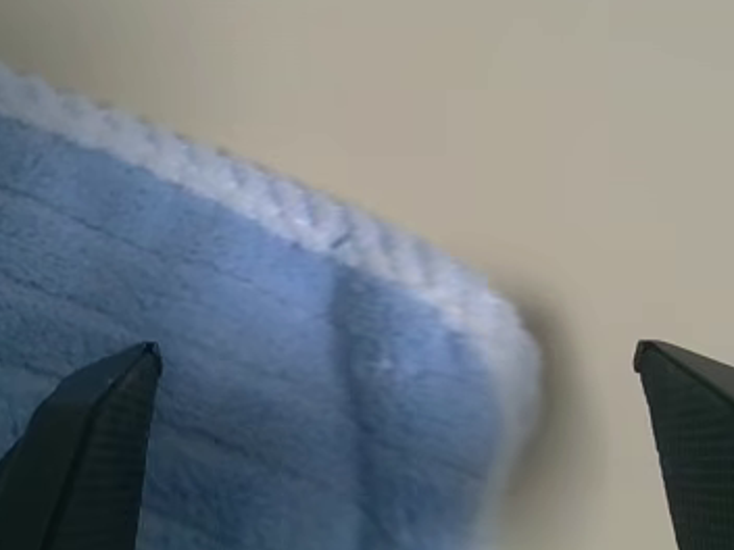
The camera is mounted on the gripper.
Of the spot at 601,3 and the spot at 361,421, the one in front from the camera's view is the spot at 361,421.
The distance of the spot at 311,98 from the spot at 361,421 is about 2 in.
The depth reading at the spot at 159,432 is 5 in.
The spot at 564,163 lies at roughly 6 in from the camera.
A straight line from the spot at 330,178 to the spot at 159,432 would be 2 in long.
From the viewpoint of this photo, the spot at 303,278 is 5 in away.
